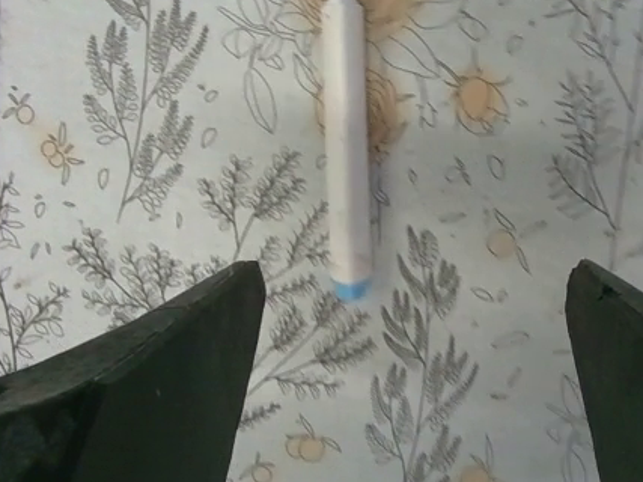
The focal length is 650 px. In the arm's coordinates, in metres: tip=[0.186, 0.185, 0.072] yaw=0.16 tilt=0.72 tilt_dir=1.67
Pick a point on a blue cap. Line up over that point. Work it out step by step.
Blue cap: pixel (348, 292)
Where the gripper would land: (403, 219)
Error right in the picture ≈ -0.018 m
Error up in the picture ≈ -0.021 m
Picture right, in the arm's axes = (cos(yaw), sin(yaw)) = (cos(0.16), sin(0.16)) = (0.987, 0.159)
Picture up, in the arm's axes = (-sin(yaw), cos(yaw)) = (-0.159, 0.987)
Move = error right × picture right + error up × picture up = -0.018 × (0.987, 0.159) + (-0.021) × (-0.159, 0.987) = (-0.014, -0.024) m
Goal = tip + move = (0.186, 0.185) + (-0.014, -0.024) = (0.172, 0.161) m
Distance to move = √((-0.014)² + (-0.024)²) = 0.028 m
Lined up before moving (within 0.02 m)? 0.028 ≥ 0.02, so no
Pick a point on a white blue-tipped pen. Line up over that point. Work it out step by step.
White blue-tipped pen: pixel (344, 14)
Where the gripper would land: (403, 219)
Error right in the picture ≈ -0.017 m
Error up in the picture ≈ 0.065 m
Picture right, in the arm's axes = (cos(yaw), sin(yaw)) = (cos(0.16), sin(0.16)) = (0.987, 0.159)
Picture up, in the arm's axes = (-sin(yaw), cos(yaw)) = (-0.159, 0.987)
Move = error right × picture right + error up × picture up = -0.017 × (0.987, 0.159) + 0.065 × (-0.159, 0.987) = (-0.027, 0.061) m
Goal = tip + move = (0.186, 0.185) + (-0.027, 0.061) = (0.159, 0.246) m
Distance to move = √((-0.027)² + 0.061²) = 0.067 m
Lined up before moving (within 0.02 m)? 0.067 ≥ 0.02, so no
